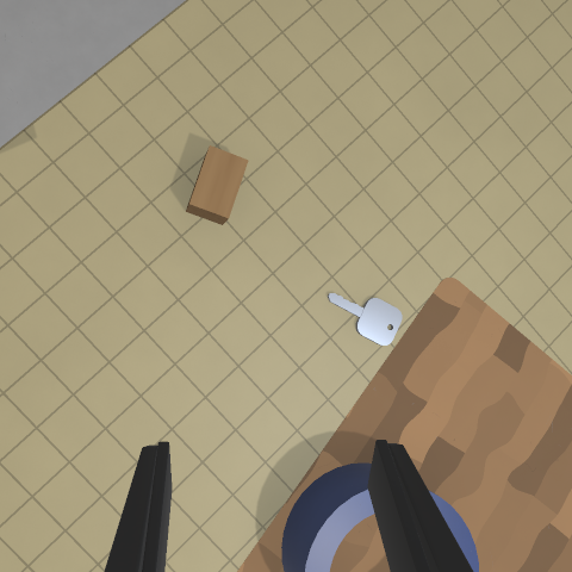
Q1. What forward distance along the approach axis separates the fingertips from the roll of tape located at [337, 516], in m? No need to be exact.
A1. About 0.13 meters, forward only.

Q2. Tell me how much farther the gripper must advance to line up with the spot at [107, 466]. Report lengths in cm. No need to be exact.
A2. The spot at [107, 466]: 16 centimeters.

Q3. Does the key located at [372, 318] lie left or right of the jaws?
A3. Confirmed: right.

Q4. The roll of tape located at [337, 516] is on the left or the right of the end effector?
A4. It's right for the roll of tape located at [337, 516].

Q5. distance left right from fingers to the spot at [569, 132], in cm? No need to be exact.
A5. 24 centimeters to the right, roughly.

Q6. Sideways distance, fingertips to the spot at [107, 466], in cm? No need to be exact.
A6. It comes to 8 centimeters to the left.

